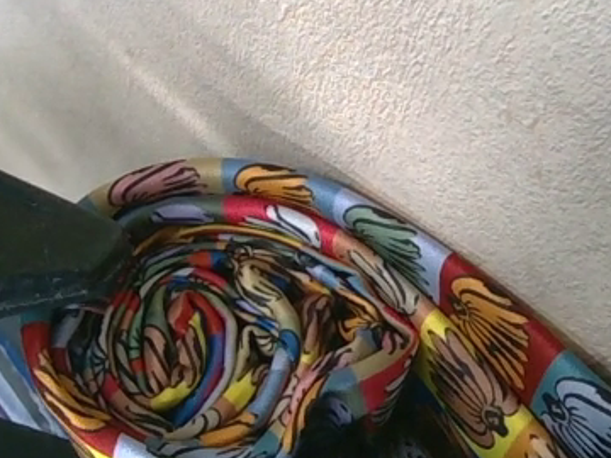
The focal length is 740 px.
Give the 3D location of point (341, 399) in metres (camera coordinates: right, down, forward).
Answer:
(0.006, 0.027, 0.116)

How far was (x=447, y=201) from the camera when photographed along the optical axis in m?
0.112

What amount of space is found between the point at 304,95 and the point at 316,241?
0.083ft

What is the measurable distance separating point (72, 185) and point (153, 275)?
0.416 ft

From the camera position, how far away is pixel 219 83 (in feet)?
0.486

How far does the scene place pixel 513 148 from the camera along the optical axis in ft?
0.318

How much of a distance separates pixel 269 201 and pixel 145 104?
62 mm

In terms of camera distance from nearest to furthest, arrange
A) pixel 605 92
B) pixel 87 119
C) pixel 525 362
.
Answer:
pixel 605 92
pixel 525 362
pixel 87 119

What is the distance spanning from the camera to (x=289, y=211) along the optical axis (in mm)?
129

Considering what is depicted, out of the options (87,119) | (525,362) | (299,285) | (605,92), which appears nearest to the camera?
(605,92)

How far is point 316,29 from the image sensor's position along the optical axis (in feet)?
0.389

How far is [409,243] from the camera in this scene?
11.8 centimetres

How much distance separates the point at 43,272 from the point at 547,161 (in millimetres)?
76

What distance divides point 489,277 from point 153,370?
0.056 metres

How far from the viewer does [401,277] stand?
12.2 cm

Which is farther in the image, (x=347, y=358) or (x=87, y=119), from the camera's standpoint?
(x=87, y=119)

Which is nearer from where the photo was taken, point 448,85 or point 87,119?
point 448,85

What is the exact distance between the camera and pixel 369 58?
0.112 metres

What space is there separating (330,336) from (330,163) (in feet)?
0.100

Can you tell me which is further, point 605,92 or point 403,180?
point 403,180

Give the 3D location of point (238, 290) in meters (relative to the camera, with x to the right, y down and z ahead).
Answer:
(-0.011, 0.011, 0.127)

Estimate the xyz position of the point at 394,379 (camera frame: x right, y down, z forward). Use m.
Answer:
(0.015, 0.024, 0.118)

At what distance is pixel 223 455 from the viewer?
0.113 meters
